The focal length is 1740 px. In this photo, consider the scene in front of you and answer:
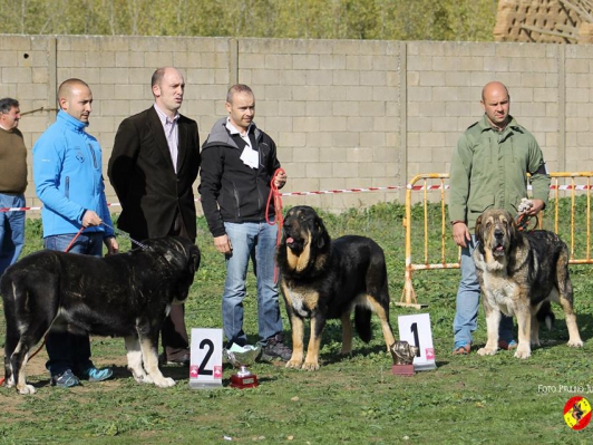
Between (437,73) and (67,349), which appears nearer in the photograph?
(67,349)

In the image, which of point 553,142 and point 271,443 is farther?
point 553,142

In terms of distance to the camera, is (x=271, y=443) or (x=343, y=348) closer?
(x=271, y=443)

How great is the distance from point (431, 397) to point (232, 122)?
3382mm

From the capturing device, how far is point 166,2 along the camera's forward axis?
52098mm

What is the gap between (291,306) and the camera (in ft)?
43.5

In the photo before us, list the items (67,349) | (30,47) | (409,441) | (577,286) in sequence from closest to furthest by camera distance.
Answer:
(409,441) → (67,349) → (577,286) → (30,47)

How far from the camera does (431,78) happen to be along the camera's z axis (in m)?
30.6

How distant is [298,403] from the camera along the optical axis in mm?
11232

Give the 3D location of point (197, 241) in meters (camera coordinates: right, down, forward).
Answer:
(-1.43, 0.28, 25.25)

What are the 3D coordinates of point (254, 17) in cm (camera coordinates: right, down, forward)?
(-130, -640, 5426)

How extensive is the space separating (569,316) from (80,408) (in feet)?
16.4

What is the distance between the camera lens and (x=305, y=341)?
14.9 metres

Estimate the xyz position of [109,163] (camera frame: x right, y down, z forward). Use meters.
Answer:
(-1.42, -0.45, 13.20)

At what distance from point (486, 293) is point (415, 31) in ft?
132

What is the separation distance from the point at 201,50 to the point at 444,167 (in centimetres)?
480

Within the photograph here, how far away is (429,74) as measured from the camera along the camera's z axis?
30.5 m

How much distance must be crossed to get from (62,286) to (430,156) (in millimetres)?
19578

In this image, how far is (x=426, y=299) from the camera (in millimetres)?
18508

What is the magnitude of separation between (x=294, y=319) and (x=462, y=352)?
1579mm

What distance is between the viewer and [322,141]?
29998mm

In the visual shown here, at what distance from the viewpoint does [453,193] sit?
14221 millimetres

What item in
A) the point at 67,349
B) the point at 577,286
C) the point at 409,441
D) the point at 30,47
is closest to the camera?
the point at 409,441
